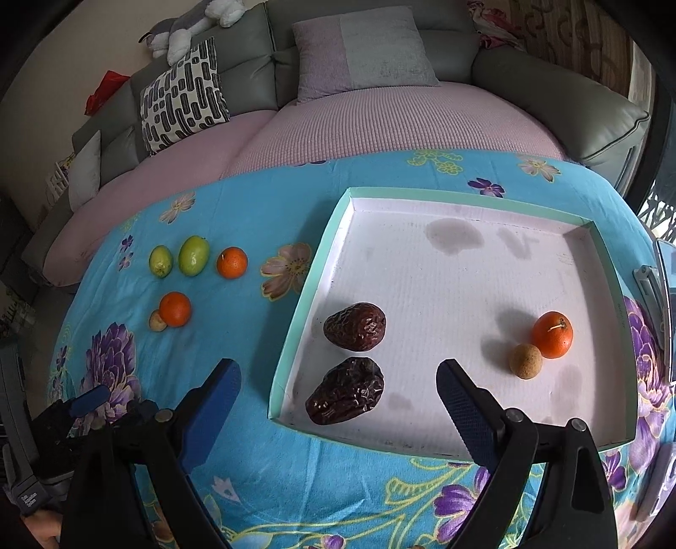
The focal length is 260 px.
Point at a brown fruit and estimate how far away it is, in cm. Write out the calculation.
Location: (358, 327)
Endpoints: (331, 342), (384, 315)
Span in pixels = √((384 - 331)² + (342 - 315)²) = 59 px
True span ≈ 4.2 cm
Distance from the camera = focal length × true span / span in pixels = 260 × 4.2 / 59 = 18.5 cm
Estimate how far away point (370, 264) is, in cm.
23.3
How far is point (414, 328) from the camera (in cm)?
19.1
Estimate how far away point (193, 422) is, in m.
0.067
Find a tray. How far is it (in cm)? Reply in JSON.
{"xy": [461, 271], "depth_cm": 20.8}
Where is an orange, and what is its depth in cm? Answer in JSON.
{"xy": [174, 305], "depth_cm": 23.4}
